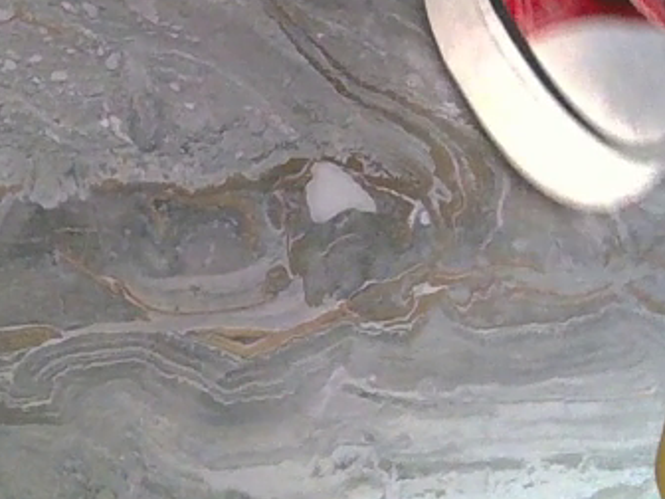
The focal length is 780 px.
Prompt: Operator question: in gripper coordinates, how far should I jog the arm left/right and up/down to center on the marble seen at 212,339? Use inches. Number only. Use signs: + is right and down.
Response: [-0.5, 2.0]

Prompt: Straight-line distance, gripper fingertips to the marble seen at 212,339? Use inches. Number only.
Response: 3.9

